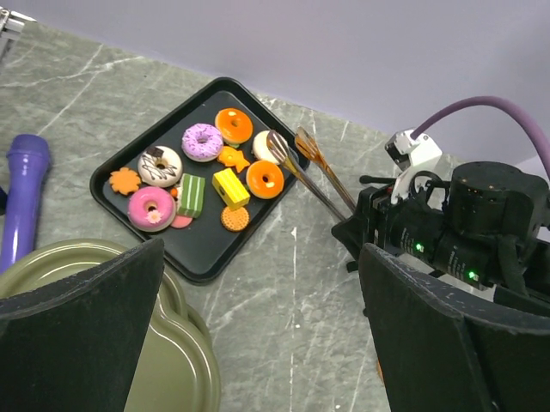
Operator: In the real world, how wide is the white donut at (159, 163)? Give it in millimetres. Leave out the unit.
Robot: 66
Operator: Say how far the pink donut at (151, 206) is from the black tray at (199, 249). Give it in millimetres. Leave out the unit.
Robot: 100
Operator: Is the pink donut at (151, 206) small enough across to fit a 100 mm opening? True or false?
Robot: True.
